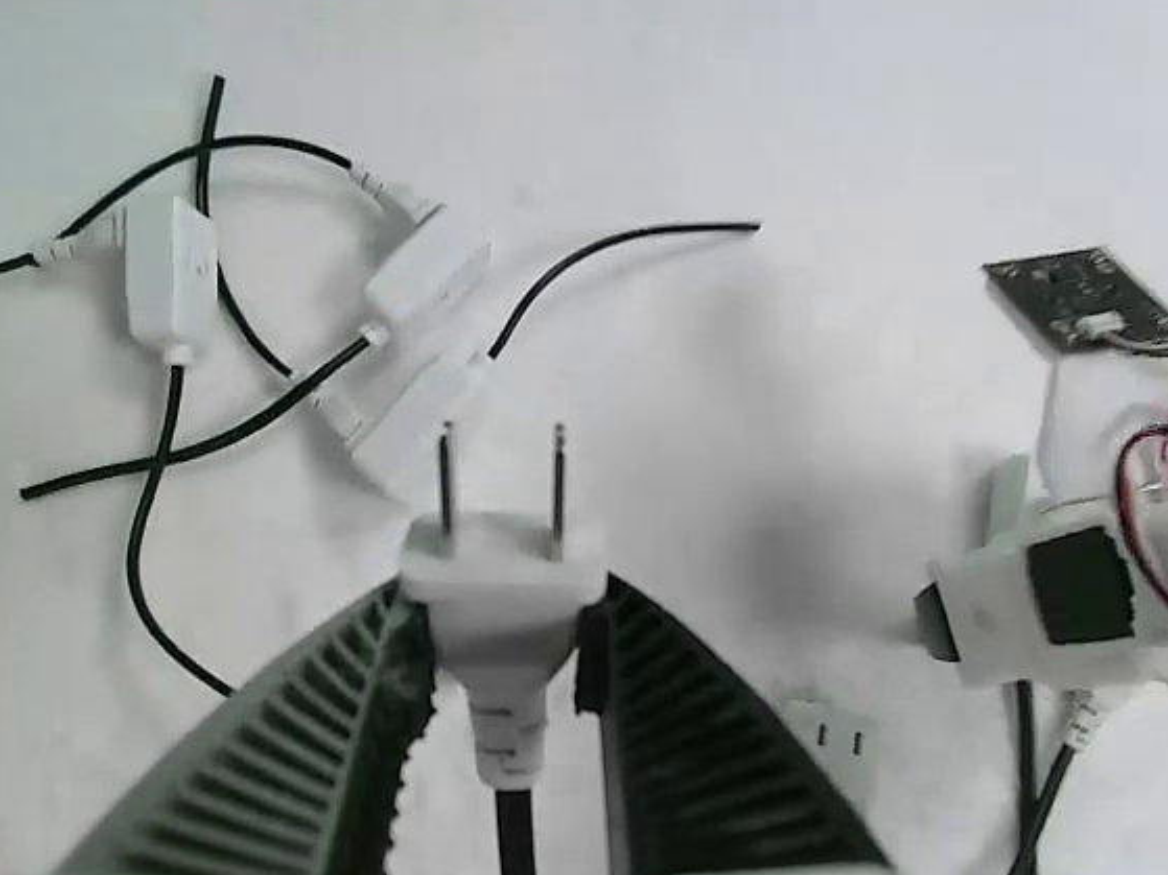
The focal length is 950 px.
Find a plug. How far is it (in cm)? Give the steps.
Position in the image: (168, 232)
Opposite edges: (170, 199), (170, 364)
Apparent size = 364 - 199 = 165 px
Physical size ≈ 5.6 cm
Depth = focal length · physical size / apparent size = 950 · 5.6 / 165 = 32.2 cm
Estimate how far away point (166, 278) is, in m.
0.317
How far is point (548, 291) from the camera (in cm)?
35.0
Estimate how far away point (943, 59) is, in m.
0.381
